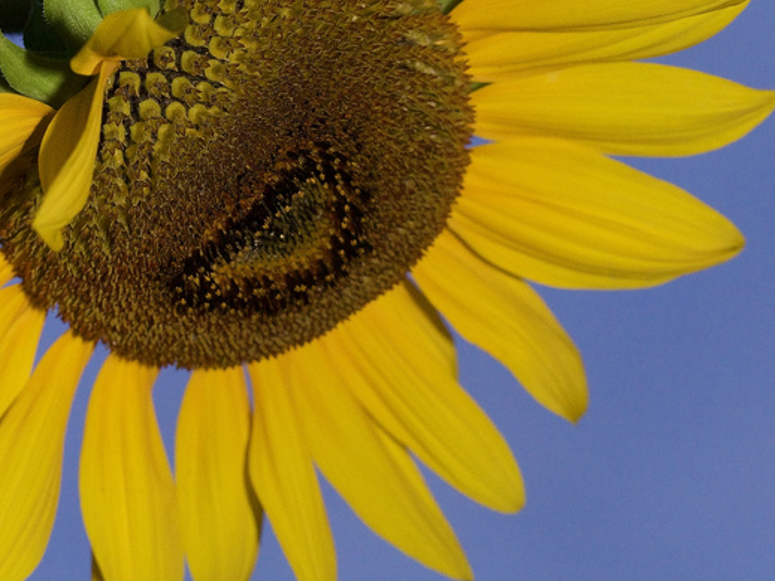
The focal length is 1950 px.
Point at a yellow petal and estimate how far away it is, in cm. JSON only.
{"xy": [604, 11], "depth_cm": 36.0}
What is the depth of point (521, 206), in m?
0.403
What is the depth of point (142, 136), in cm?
33.9
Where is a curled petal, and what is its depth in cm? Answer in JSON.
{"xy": [624, 106], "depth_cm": 38.1}
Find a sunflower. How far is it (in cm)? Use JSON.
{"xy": [275, 194], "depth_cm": 37.3}
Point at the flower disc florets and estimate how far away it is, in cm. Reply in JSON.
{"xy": [262, 166], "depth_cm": 36.6}
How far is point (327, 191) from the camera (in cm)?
37.7
